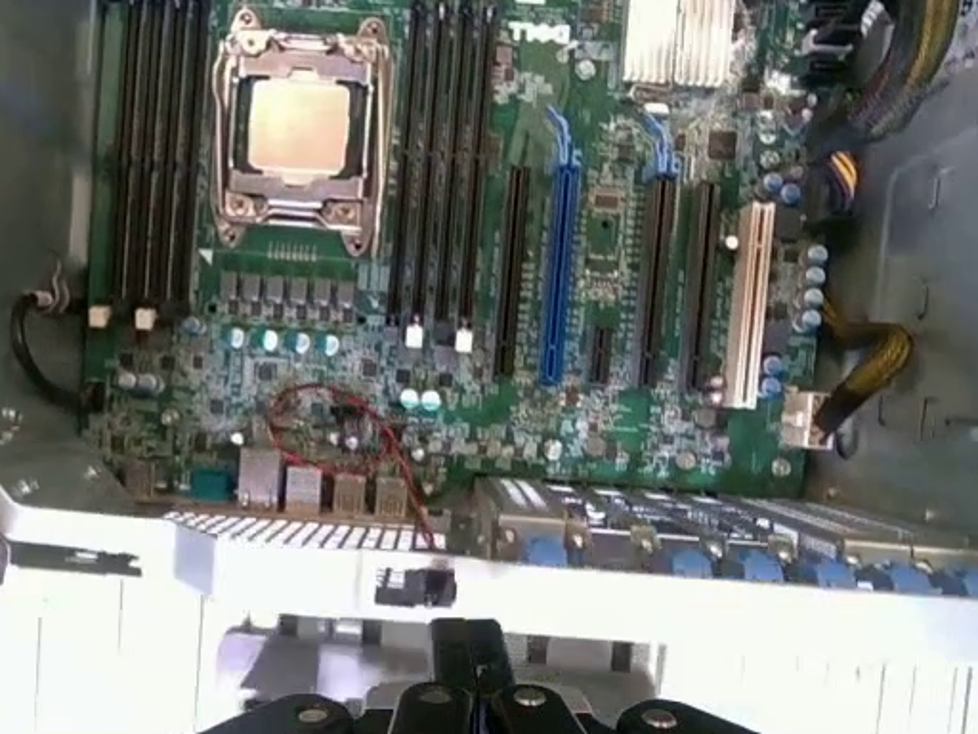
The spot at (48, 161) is 2.0 inches above the tabletop.
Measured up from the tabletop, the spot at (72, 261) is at 1.0 inches.
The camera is 13.8 inches above the tabletop.
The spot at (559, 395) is 0.7 inches above the tabletop.
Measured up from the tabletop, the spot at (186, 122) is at 0.8 inches.
